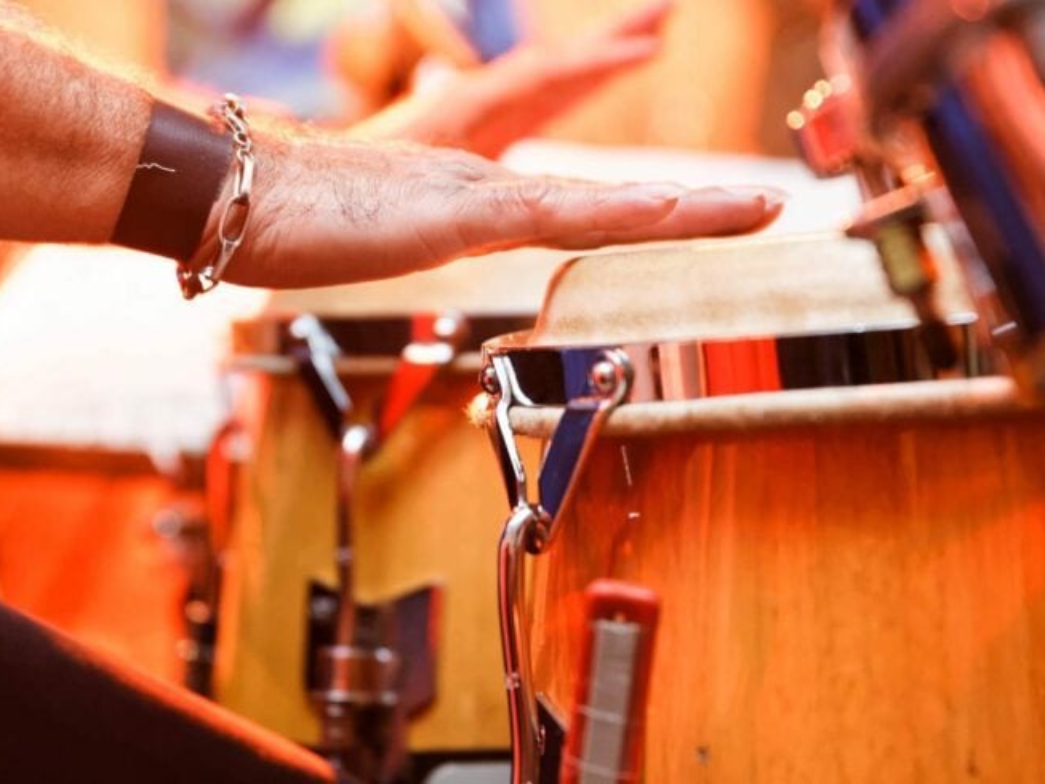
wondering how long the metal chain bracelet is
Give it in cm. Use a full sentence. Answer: The longest side of the metal chain bracelet is approximately 6.9 cm.
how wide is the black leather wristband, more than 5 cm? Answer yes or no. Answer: no
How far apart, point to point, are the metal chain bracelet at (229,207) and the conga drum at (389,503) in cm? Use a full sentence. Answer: As the crow flies, the metal chain bracelet at (229,207) to the conga drum at (389,503) is 30.1 cm.
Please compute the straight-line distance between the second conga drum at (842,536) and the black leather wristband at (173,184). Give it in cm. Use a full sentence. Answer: The distance separating the second conga drum at (842,536) and the black leather wristband at (173,184) is roughly 26.1 cm.
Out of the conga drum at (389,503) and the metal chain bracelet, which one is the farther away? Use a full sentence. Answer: Depth comparison of the conga drum at (389,503) and the metal chain bracelet: the farther is the conga drum.
